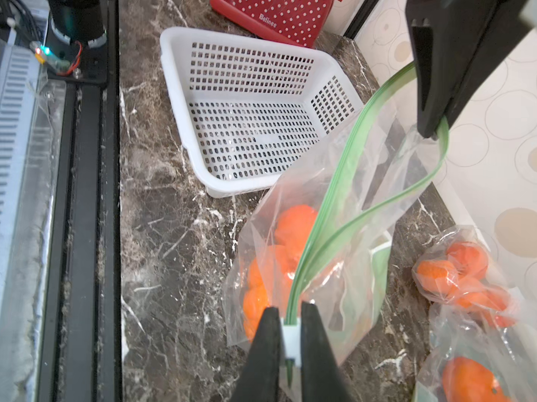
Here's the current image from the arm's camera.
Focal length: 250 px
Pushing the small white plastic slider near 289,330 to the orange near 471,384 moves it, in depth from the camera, farther
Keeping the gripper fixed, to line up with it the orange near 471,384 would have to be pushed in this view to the left.
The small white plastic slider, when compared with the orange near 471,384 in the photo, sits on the left.
